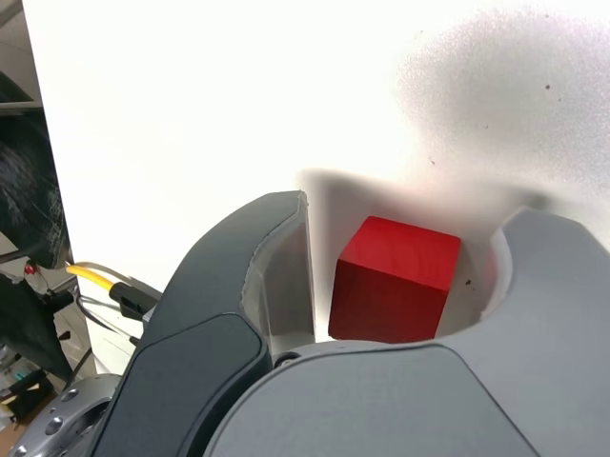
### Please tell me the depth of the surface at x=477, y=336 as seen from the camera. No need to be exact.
0.06 m

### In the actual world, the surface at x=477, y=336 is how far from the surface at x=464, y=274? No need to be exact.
0.11 m

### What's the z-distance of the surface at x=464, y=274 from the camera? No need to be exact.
0.16 m

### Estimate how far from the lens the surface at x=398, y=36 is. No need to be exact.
0.13 m

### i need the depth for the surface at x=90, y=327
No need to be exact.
0.35 m

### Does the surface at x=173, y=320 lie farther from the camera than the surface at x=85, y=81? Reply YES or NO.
NO

